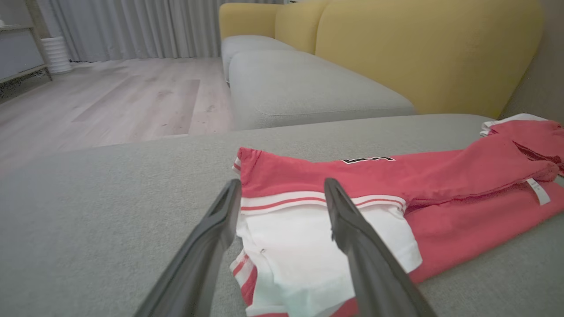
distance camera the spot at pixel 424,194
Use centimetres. about 22.3 cm
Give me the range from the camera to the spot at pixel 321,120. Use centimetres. about 61.3 cm
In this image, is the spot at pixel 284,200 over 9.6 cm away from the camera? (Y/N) Y
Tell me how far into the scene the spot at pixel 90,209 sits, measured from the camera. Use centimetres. about 22.5 cm
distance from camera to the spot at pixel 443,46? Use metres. about 0.633 m
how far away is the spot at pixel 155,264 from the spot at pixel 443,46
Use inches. about 34.5 in
